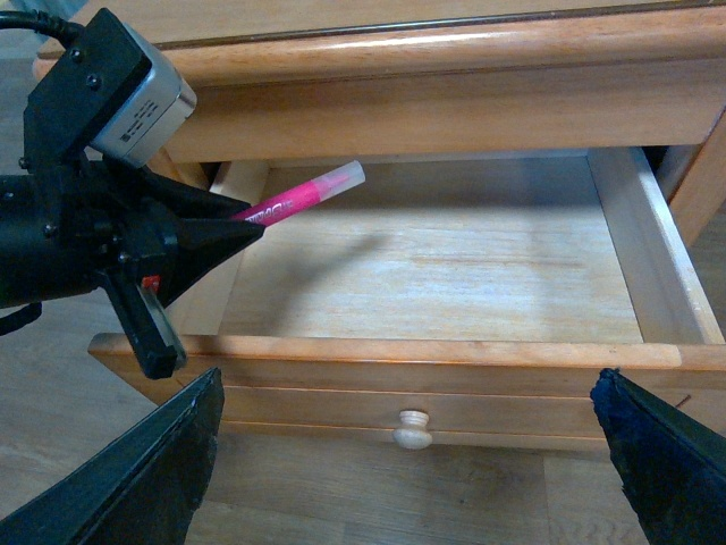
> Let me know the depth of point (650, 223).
318 mm.
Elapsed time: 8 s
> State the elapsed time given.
The elapsed time is 8 s.
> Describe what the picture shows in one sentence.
A black robot gripper holds a pink marker with a clear cap above an empty, open wooden drawer, while two dark fingers show at the bottom edge of the view.
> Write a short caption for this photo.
Robot gripper holding a marker over a drawer
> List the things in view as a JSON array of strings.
["robot gripper", "pink marker", "open wooden drawer", "drawer knob", "black gripper fingers", "wooden floor"]
